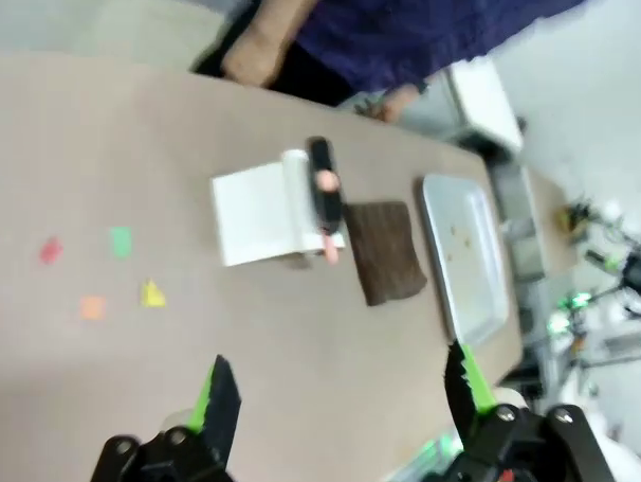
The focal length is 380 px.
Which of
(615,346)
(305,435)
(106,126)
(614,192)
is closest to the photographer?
(106,126)

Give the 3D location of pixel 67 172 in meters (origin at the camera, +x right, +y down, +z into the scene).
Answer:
(-0.247, -0.071, 0.314)

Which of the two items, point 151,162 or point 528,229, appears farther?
point 528,229

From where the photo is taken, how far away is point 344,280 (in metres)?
0.541

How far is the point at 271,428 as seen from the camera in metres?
0.404

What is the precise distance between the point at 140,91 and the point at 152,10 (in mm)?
1292

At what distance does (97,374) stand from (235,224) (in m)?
0.215

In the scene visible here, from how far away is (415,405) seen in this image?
23.32 inches

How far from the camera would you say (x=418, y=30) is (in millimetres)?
534

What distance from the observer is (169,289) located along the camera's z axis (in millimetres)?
366

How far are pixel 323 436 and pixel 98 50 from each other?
4.591 ft

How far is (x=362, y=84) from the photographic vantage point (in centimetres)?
67.4

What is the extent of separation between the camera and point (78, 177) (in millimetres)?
322

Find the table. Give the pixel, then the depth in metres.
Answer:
(138, 127), 0.376 metres

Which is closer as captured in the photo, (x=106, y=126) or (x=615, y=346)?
(x=106, y=126)

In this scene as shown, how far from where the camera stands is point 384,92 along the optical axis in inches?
29.21

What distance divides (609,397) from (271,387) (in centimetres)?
362.7

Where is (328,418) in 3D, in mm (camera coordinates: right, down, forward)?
(10, 233, 464)

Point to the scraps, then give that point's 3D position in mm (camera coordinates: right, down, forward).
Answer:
(120, 239), at (-197, -3, 342)
